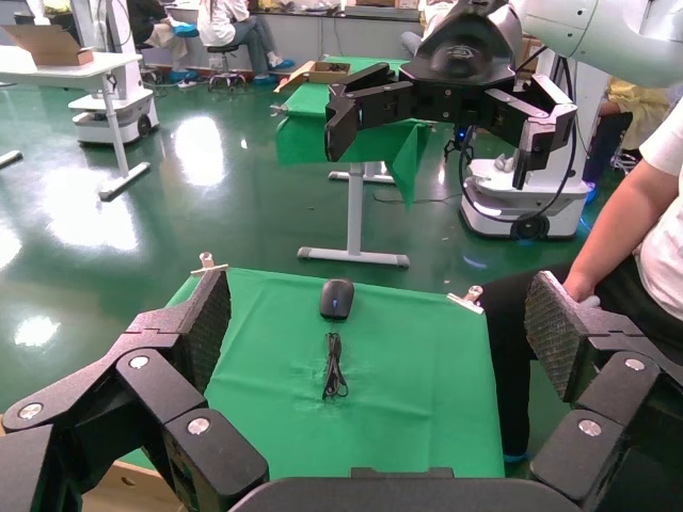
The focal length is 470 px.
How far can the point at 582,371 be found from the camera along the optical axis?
0.397 feet

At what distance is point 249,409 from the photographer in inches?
27.61

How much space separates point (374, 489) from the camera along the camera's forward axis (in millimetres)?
70

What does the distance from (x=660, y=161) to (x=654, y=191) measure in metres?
0.05

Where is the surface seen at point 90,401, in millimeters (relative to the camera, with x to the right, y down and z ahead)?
(-53, 31, 99)

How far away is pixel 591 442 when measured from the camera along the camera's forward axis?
80 millimetres

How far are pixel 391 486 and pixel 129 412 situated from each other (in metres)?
0.06

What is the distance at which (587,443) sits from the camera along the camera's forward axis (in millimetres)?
79

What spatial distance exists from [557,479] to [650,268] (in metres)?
0.77

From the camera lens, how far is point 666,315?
26.63 inches

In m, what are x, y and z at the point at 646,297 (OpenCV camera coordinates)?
(0.478, 0.065, 0.714)

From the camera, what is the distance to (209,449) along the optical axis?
0.08 metres

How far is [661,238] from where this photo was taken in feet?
2.26

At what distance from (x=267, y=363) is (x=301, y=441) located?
0.16m

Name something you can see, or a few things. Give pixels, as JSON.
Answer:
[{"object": "thin black cable", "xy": [333, 367]}, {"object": "small black oval mouse", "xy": [337, 297]}]
